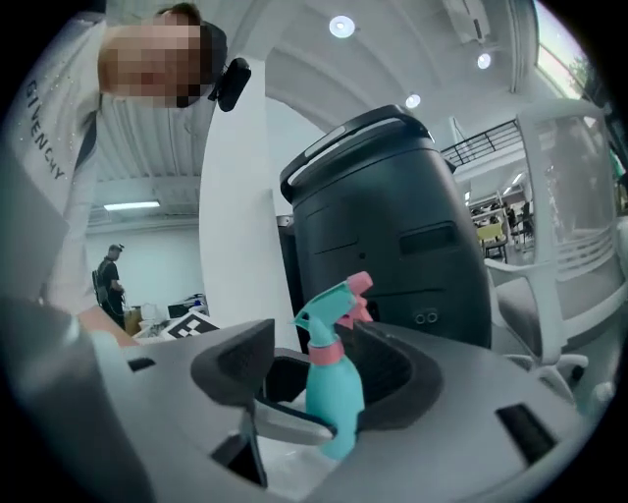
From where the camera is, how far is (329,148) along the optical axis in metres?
0.397

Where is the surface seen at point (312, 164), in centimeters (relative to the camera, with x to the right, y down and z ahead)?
(-0.3, -27.3, 43.4)

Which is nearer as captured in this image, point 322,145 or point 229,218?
point 322,145

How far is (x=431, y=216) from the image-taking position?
0.826 ft

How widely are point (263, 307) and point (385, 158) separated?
508 mm

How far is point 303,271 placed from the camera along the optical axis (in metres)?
0.482

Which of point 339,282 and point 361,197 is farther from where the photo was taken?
point 339,282

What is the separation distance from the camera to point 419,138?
0.264 m

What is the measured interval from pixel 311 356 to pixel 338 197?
360 millimetres

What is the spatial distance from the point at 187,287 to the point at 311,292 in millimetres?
3566

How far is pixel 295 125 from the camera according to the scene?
2.088 m

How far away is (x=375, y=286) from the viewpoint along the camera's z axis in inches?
12.48

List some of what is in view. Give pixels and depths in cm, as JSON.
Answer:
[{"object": "pink collar", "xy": [327, 351], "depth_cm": 10.5}]

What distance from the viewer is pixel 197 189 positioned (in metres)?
2.282

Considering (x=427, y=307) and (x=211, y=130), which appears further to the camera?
(x=211, y=130)

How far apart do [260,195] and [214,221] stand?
176 mm

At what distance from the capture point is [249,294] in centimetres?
38.5

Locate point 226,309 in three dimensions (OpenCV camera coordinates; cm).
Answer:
(-22.8, 15.6, 33.9)
